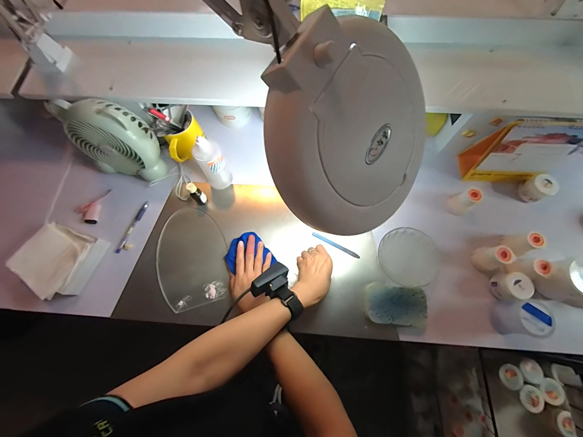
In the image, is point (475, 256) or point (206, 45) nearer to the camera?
point (475, 256)

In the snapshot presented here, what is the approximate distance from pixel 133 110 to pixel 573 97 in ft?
2.967

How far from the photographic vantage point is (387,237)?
1.745 feet

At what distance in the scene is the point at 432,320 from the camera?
51.4 cm

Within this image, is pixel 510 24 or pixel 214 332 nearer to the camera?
pixel 214 332

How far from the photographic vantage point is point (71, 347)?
127.5cm

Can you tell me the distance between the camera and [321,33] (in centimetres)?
20.8

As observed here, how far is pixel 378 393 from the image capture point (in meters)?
1.184

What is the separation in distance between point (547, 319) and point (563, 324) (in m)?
0.122

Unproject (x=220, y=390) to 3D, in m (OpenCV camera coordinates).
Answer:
(-0.090, 0.216, 0.312)

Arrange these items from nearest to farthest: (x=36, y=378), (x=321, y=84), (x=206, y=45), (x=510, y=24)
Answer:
(x=321, y=84), (x=510, y=24), (x=206, y=45), (x=36, y=378)

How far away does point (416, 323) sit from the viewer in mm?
482

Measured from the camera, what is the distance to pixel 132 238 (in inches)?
23.51

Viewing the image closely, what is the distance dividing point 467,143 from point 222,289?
644mm

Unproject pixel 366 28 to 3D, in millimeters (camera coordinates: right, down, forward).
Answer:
(71, -180, 236)

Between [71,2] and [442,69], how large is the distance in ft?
3.195

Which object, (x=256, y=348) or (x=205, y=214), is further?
(x=205, y=214)

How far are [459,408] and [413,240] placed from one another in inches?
26.97

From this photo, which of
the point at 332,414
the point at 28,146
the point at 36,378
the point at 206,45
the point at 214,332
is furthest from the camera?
the point at 36,378

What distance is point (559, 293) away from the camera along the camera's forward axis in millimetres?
485

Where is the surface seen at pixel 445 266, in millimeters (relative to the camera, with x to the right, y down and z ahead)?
(335, 104, 544)

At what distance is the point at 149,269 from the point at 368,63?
1.871ft

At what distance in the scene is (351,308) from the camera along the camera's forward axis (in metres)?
0.523
